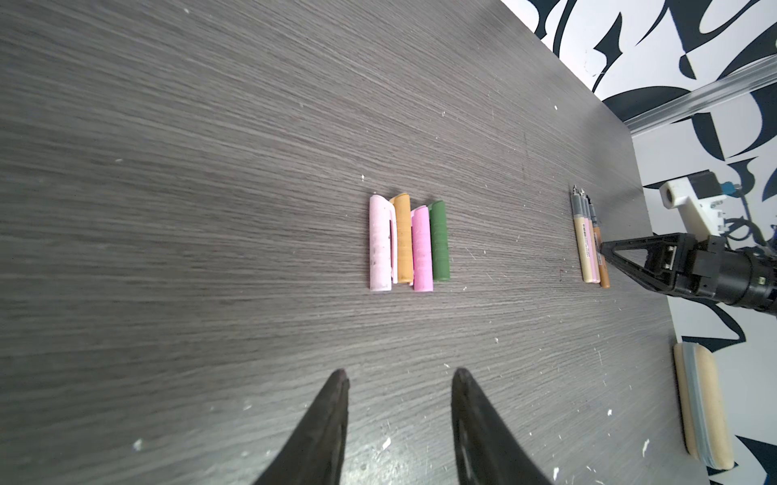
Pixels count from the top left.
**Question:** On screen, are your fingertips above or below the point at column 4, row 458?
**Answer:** above

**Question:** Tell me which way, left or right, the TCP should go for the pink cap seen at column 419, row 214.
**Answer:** right

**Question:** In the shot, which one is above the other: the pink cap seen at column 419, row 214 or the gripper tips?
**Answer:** the pink cap seen at column 419, row 214

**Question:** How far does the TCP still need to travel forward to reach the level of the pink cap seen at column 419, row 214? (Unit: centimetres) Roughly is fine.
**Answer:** 12

